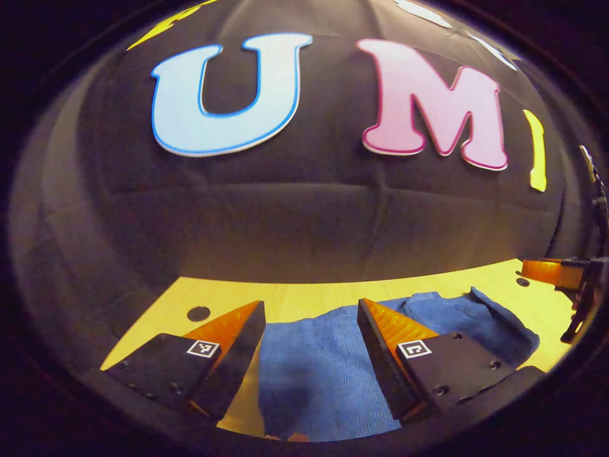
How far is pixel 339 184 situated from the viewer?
32.9 cm

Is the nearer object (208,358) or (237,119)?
(208,358)

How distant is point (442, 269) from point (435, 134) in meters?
0.395

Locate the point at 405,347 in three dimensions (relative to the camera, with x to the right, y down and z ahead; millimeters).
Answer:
(43, 58, 65)

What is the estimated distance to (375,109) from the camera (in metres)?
0.250

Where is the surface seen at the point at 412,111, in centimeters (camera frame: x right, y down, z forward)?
(17.2, -21.7, 24.0)

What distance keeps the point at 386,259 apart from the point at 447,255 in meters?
0.174

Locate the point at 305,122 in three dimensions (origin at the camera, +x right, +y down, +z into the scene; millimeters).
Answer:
(0, -184, 269)

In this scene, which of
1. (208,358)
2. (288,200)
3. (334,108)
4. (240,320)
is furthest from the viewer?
(288,200)

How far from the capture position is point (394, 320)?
0.319ft

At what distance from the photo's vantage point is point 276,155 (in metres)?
0.305

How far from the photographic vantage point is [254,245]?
414 millimetres

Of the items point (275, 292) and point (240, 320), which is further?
point (275, 292)

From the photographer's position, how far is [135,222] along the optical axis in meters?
0.369

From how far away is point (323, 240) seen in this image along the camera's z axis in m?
0.401

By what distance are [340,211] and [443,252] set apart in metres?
0.299

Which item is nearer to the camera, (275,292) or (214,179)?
(214,179)

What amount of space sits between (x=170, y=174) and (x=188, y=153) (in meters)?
0.069

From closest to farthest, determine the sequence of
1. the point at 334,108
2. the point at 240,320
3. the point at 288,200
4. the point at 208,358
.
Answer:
the point at 208,358 < the point at 240,320 < the point at 334,108 < the point at 288,200

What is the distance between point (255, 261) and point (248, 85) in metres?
0.400

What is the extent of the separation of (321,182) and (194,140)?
0.237 meters

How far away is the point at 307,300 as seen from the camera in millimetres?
426

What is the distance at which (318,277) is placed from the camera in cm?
46.8
